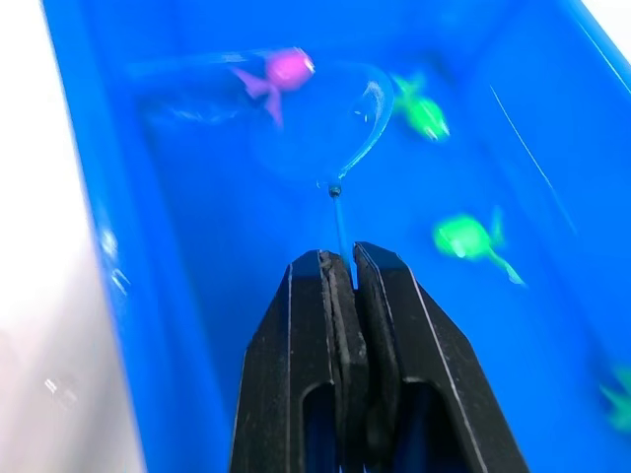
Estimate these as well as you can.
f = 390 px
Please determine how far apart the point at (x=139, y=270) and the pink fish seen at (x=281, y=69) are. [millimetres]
127
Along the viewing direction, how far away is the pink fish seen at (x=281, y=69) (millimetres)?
181
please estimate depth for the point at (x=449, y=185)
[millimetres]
196
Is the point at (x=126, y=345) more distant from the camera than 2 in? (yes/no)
Yes
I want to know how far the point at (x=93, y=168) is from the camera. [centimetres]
9.6
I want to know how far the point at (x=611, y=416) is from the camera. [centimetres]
17.0
